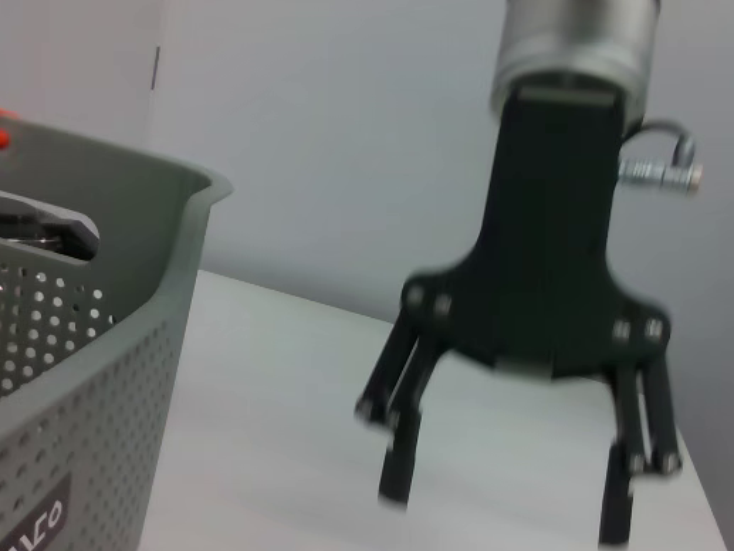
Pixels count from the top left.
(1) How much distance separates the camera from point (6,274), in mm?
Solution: 447 mm
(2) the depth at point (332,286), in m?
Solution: 0.942 m
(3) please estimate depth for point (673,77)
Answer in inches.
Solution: 32.4 in
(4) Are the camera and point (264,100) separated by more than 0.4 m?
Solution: yes
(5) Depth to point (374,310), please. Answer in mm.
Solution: 943 mm
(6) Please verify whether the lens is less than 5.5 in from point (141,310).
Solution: no
